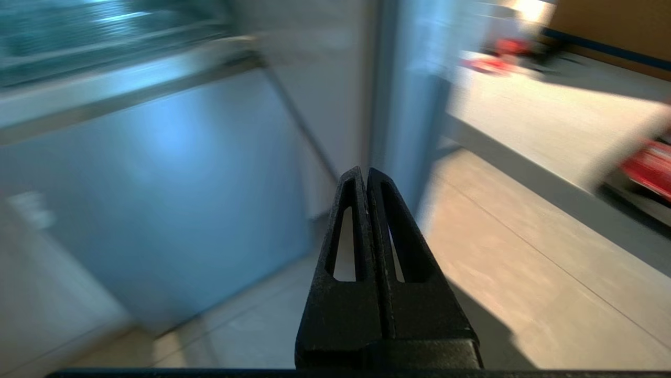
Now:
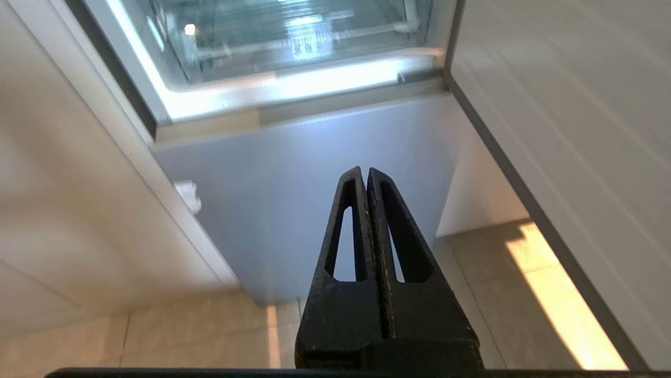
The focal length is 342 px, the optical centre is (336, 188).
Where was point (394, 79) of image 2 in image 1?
[217, 63]
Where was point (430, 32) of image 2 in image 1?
[239, 24]
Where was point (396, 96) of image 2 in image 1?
[223, 75]
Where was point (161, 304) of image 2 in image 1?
out of view
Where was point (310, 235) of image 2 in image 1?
[186, 234]
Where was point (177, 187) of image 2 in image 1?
[13, 202]
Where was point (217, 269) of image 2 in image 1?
[97, 306]
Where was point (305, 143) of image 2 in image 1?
[148, 130]
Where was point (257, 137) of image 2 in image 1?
[95, 130]
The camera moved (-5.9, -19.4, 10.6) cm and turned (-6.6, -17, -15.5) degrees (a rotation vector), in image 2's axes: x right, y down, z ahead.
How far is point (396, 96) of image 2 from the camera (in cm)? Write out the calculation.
In image 1: (223, 75)
Lens distortion: small
Without the rotation = (223, 75) rotated by (6.6, 17, 15.5) degrees = (364, 22)
Parallax in y = 22 - 96 = -74 px
Pixels from centre = 22 - 188 = -166 px
Depth = (focal length × move down - pixels from centre × move ahead) / parallax = (342 × (-19.4) - (-166) × 10.6) / (-74) = (-6634.8 - (-1759.6)) / (-74) = -4875.2 / (-74) = 65.9 cm
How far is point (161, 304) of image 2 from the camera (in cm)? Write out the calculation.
In image 1: out of view, so can't triangulate
Depth ≈ 124.4 cm
